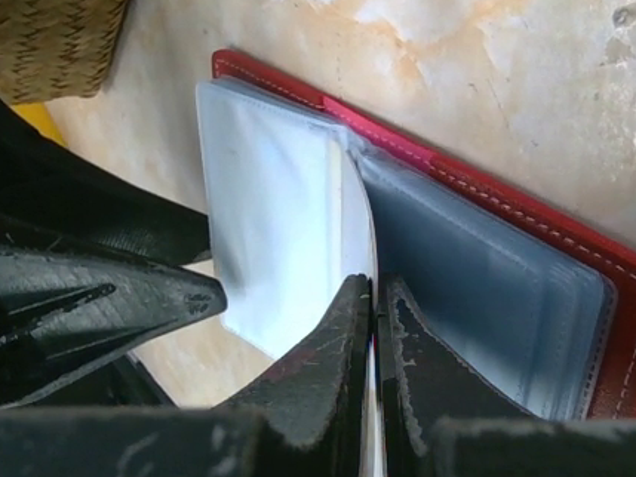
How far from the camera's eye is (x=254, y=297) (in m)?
0.22

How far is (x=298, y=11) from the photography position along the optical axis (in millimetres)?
168

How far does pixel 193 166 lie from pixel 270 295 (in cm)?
8.4

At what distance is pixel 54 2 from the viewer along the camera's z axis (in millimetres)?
243

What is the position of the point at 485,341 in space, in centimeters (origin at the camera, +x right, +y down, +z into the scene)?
(3.5, 2.1, 13.2)

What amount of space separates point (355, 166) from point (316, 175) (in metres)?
0.02

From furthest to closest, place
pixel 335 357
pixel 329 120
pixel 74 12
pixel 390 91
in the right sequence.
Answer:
pixel 74 12 → pixel 329 120 → pixel 390 91 → pixel 335 357

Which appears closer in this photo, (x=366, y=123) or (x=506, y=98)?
(x=506, y=98)

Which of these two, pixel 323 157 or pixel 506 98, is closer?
pixel 506 98

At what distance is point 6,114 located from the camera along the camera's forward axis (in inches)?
9.23

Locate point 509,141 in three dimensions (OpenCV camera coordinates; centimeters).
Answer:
(3.7, -1.9, 12.0)

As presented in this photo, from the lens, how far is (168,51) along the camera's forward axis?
25.5 centimetres

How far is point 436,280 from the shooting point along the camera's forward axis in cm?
13.9

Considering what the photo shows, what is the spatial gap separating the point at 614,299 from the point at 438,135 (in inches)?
2.03

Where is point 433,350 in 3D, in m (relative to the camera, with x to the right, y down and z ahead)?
(0.018, 0.017, 0.097)

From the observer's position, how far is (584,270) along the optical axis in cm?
10.9

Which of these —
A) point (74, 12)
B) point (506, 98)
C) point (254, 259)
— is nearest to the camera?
point (506, 98)

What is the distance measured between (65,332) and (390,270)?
0.12 meters

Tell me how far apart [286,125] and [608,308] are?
10.1cm

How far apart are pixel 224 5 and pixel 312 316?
101mm

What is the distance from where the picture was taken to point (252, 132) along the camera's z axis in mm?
192

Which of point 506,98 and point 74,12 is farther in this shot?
point 74,12

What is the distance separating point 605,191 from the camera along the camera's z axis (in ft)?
0.35
